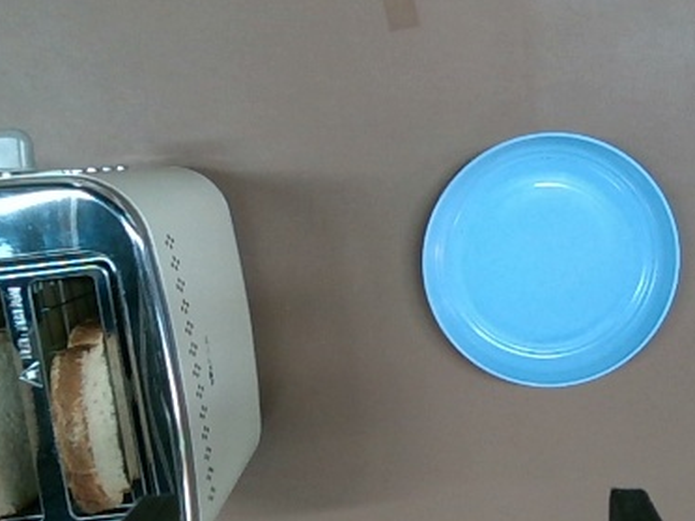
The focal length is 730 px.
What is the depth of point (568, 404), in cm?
59.7
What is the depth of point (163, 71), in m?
0.56
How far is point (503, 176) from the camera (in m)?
0.56
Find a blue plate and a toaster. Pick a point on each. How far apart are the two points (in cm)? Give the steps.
Blue plate: at (553, 243), depth ~ 57.2 cm
Toaster: at (30, 253), depth ~ 38.7 cm
Gap in the image plane ~ 30.9 cm
Depth gap = 57.2 - 38.7 = 18.5 cm
Straight-line distance = sqrt(gap in the image plane**2 + depth gap**2) = sqrt(30.9**2 + 18.5**2) = 36.0 cm
